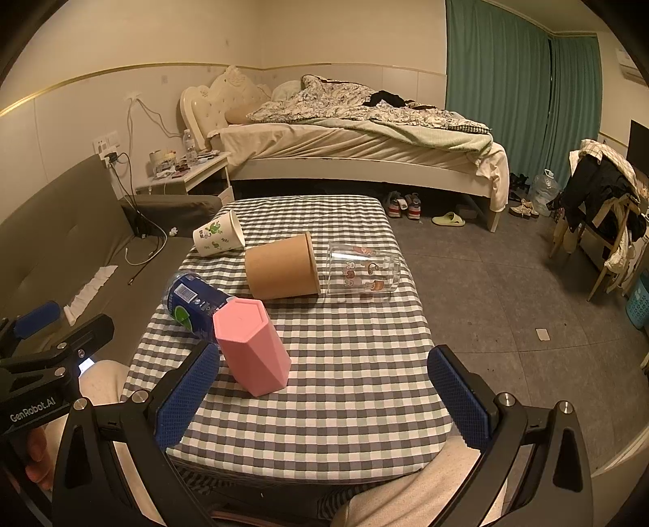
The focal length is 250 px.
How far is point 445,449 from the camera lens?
180 mm

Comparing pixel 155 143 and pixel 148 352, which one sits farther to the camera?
pixel 155 143

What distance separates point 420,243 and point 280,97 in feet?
4.948

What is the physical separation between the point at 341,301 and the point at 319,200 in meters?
0.319

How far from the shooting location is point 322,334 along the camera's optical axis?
0.300 meters

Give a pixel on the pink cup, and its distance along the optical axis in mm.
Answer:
(254, 347), 193 mm

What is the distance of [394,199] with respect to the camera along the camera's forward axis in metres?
1.546

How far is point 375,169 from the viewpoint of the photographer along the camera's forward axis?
4.437ft

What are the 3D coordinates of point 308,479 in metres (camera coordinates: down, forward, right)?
(0.190, 0.170, -0.015)

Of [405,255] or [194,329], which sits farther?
[405,255]

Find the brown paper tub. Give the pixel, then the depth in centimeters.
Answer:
[284, 266], 30.0 centimeters

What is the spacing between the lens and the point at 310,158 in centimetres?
136.9

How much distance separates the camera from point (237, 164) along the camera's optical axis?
1.406 metres

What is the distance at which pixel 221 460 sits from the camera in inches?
6.94

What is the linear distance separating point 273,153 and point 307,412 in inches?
58.27

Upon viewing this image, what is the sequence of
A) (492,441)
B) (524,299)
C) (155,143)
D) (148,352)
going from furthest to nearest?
(155,143) → (524,299) → (148,352) → (492,441)

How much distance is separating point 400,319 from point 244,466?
0.835 ft

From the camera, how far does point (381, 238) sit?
1.500 feet

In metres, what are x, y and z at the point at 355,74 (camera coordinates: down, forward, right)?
(-2.126, 2.079, 0.326)

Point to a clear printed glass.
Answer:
[365, 274]
